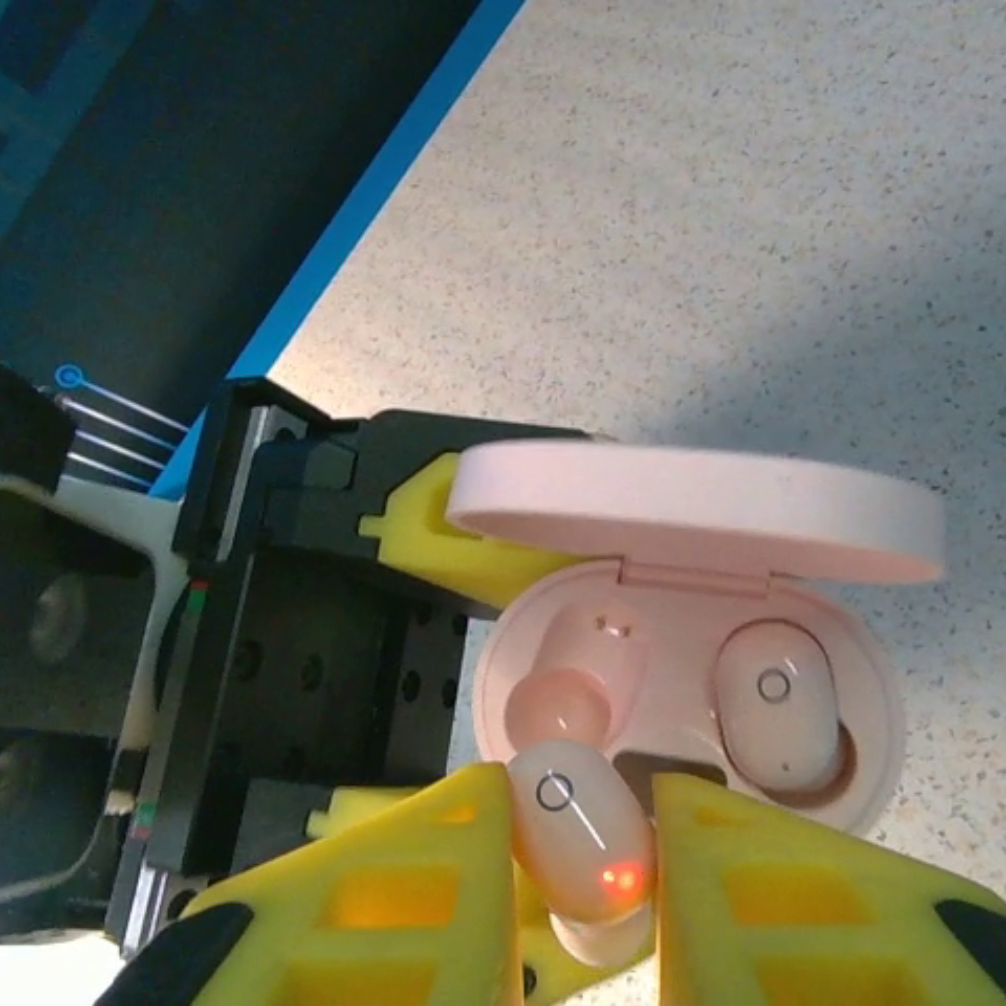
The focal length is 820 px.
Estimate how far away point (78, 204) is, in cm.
53.9
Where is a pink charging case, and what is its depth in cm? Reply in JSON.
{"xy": [696, 539], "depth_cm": 9.0}
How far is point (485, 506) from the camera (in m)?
0.090
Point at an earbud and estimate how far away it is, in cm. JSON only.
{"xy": [776, 707], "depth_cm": 10.4}
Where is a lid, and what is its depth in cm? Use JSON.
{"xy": [753, 514], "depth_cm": 8.0}
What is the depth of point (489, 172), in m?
0.546
